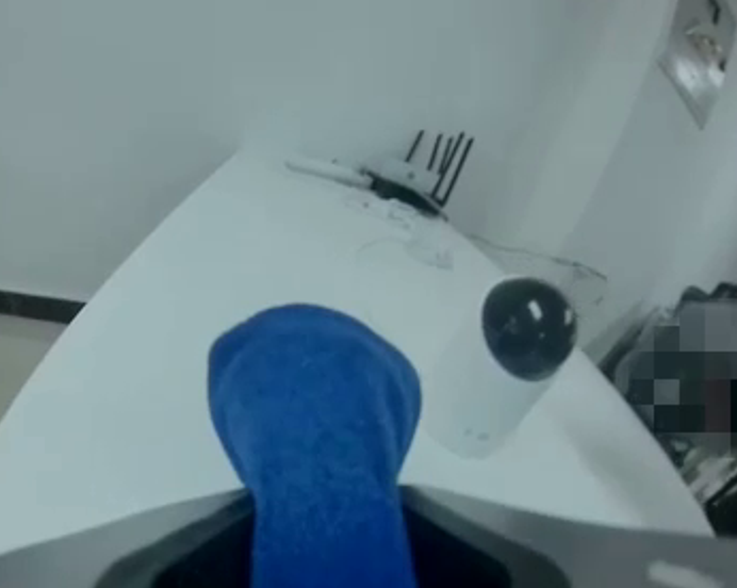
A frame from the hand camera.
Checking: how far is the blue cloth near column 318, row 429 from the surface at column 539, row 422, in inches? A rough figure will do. 10 inches
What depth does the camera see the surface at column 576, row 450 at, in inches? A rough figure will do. 10 inches
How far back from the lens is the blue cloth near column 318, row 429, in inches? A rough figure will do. 3 inches
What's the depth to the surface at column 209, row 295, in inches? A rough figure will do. 10 inches
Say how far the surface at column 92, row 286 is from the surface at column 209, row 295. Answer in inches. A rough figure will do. 42 inches
